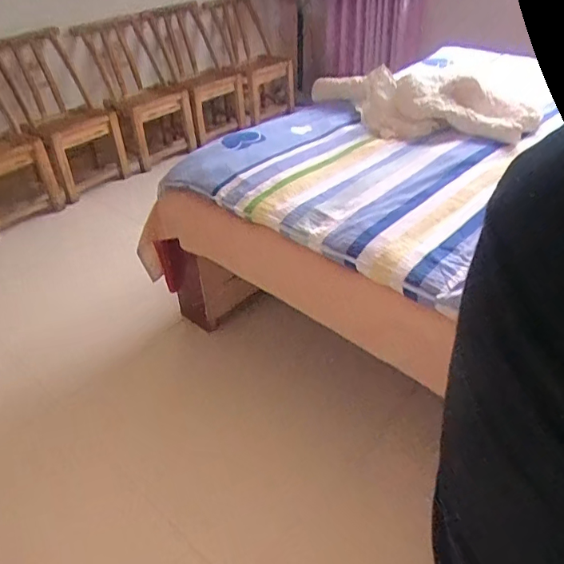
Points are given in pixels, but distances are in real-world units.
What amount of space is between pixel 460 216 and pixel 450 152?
1.096 ft

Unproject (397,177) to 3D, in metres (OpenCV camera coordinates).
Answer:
(0.329, -0.297, 1.431)

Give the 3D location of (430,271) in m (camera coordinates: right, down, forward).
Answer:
(0.315, -0.023, 1.067)

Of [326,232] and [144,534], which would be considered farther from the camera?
[144,534]

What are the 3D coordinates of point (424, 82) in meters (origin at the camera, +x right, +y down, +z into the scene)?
(0.485, -0.678, 1.707)

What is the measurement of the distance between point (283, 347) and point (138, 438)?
636 mm

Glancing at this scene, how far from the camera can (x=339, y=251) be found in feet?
3.854

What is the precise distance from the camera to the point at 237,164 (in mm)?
1536

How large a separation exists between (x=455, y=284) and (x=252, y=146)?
89.2 cm

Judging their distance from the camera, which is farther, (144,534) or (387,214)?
(144,534)

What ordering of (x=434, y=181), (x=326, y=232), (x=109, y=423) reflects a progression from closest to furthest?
(x=326, y=232) → (x=434, y=181) → (x=109, y=423)

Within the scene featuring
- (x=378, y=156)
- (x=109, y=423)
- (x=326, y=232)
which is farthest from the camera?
(x=109, y=423)

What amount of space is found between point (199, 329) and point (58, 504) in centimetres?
74.0

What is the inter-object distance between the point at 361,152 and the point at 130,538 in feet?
4.508

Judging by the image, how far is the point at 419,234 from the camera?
1189 mm

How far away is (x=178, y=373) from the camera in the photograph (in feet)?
6.226

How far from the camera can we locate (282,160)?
158.7 centimetres

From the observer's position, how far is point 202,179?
1522 mm

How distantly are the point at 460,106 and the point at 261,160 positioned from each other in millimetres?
643

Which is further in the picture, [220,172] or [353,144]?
[353,144]

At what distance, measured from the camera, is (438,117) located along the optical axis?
1.648 meters

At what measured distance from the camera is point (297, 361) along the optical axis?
1910 millimetres

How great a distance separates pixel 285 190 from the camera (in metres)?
1.380
